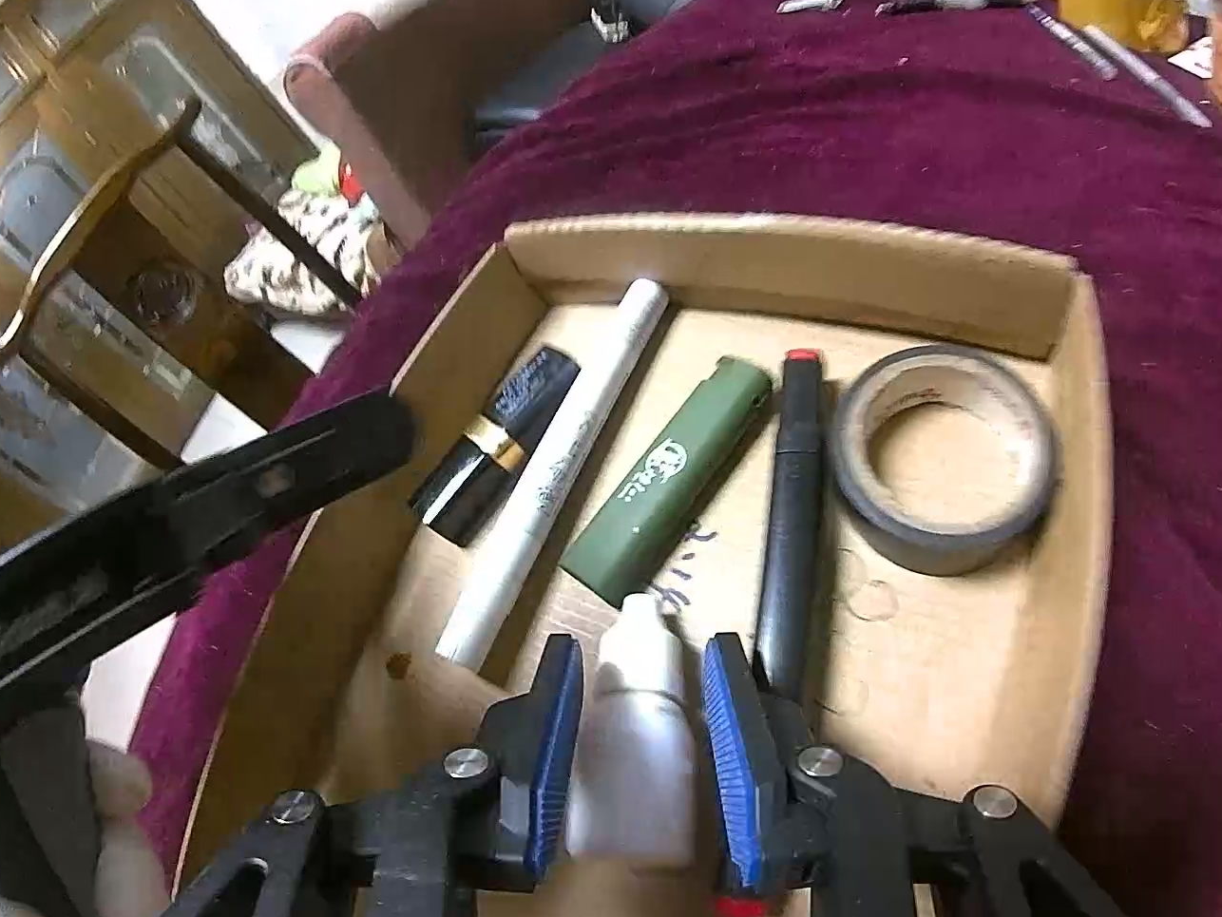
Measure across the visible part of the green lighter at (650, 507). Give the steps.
Physical size ~ 7.8 cm
Opposite edges: (590, 589), (756, 366)
Size in pixels = sqrt((756 - 590)**2 + (589 - 366)**2) = 278 px
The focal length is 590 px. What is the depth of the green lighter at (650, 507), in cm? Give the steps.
Depth = focal length * physical size / size in pixels = 590 * 7.8 / 278 = 16.6 cm
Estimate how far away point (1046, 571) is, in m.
0.108
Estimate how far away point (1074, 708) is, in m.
0.077
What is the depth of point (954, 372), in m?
0.136
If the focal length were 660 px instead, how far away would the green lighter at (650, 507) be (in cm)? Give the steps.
Depth = focal length * physical size / size in pixels = 660 * 7.8 / 278 = 18.5 cm
